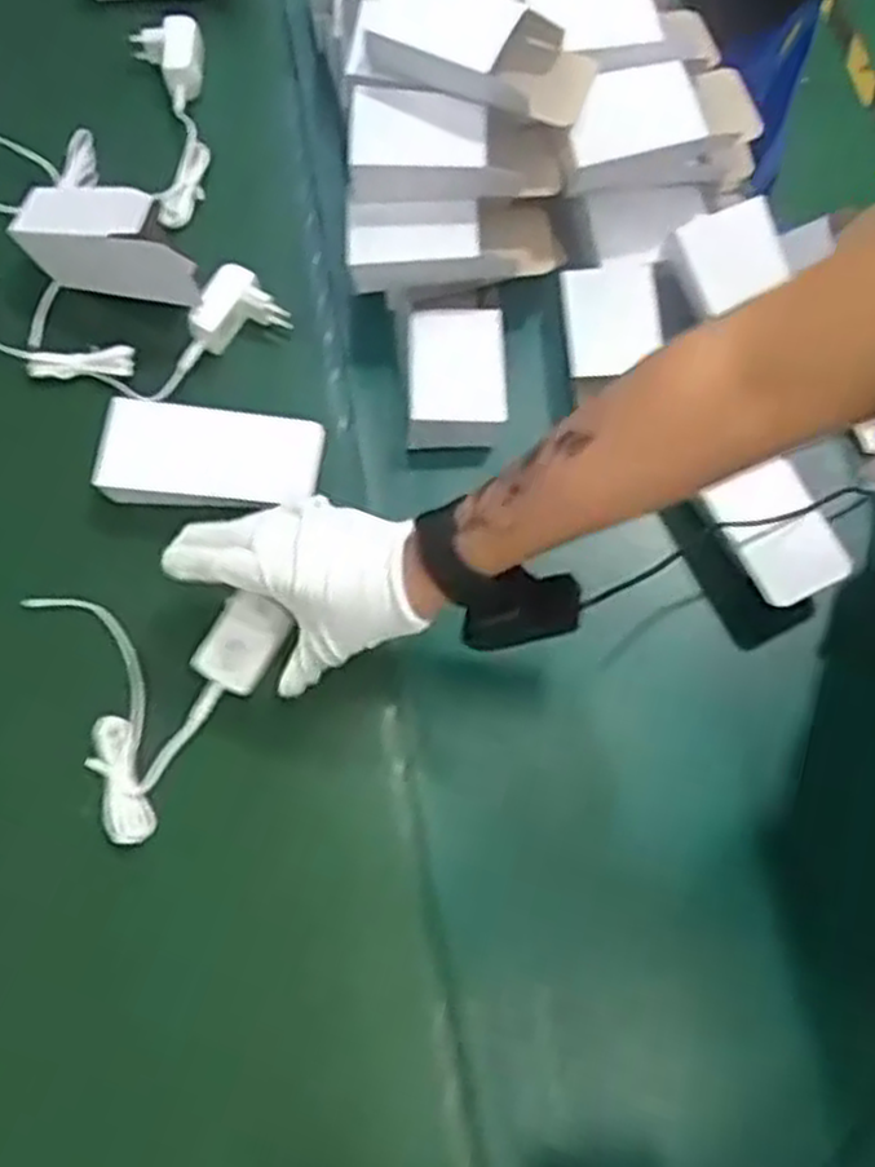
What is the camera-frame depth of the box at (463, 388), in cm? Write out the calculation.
Edge pixels: (457, 309), (457, 449)
Actual size parallel to the image plane ≈ 9.8 cm
Size in the image = 449 - 309 = 140 px
Focal length ≈ 980 px
Depth = focal length × actual size / size in the image = 980 × 9.8 / 140 = 68.6 cm
